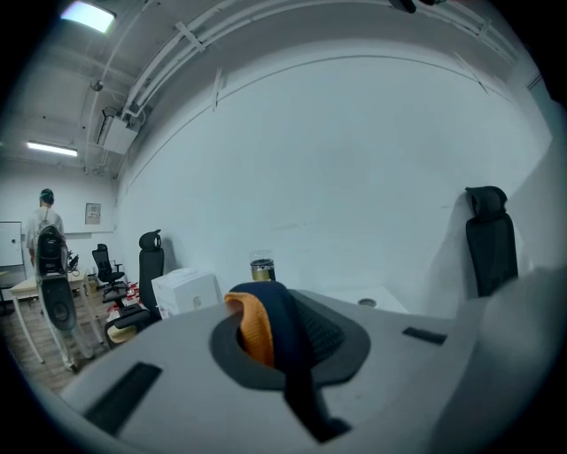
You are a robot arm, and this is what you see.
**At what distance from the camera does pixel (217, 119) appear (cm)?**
76.9

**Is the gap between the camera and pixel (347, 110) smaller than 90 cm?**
Yes.

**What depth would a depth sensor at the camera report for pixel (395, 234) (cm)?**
45.7

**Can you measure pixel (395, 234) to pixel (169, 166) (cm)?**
172.6

